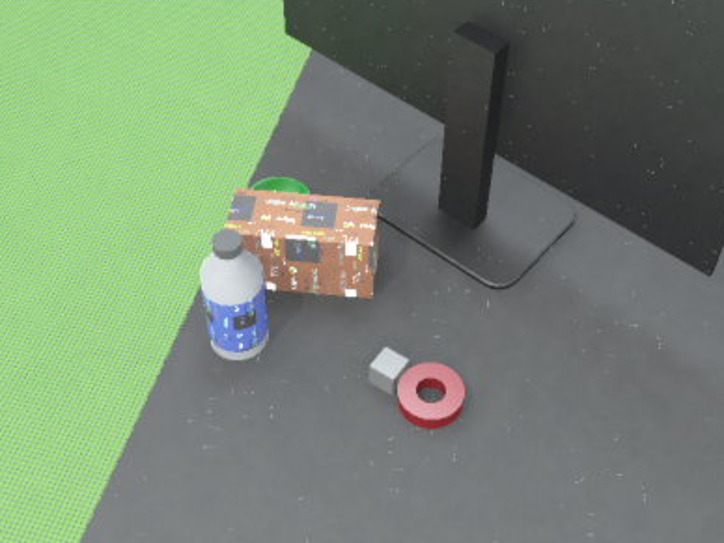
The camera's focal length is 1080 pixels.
**Question:** Depth to the bottle at <234, 297>, please. I need it in cm. Use a full sentence.
**Answer:** From the lens, the bottle at <234, 297> is about 110.7 cm away.

**Question:** What depth would a depth sensor at the camera report for the cube at <387, 370> in cm? Use a full sentence.
**Answer:** The cube at <387, 370> appears at a camera distance of 114.5 cm.

**Question:** Need the farther of the surface at <514, 209> and the monitor at <529, 25> from the camera. Use a full sentence.
**Answer:** Between the surface at <514, 209> and the monitor at <529, 25>, the one lying at greater depth is the surface at <514, 209>.

**Question:** Which is farther from the spot the photo was taken from, the surface at <390, 385> or the surface at <204, 245>? Use a full sentence.
**Answer:** Seen from the camera, of the surface at <390, 385> and the surface at <204, 245> the further one is the surface at <204, 245>.

